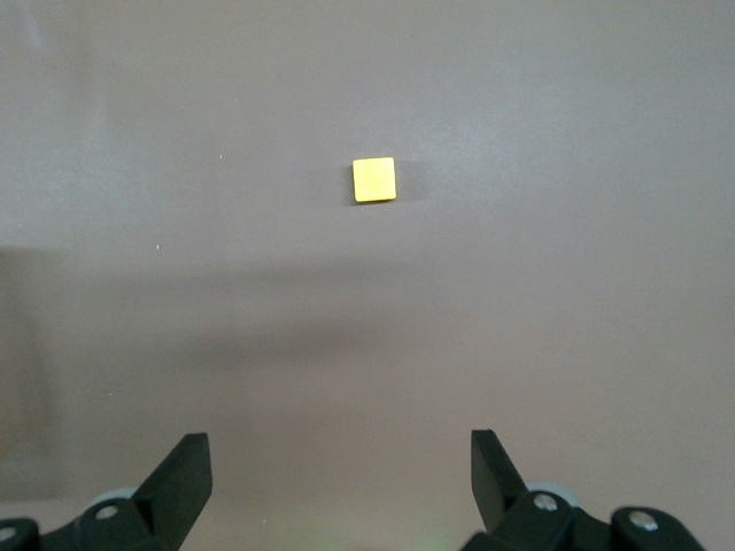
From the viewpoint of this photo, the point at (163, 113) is 587 millimetres away.
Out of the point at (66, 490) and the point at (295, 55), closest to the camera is the point at (295, 55).
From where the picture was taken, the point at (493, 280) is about 601 millimetres away.
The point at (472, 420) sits 637 millimetres from the camera.
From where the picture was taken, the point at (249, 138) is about 587 millimetres away.
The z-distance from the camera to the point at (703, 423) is 619 millimetres.
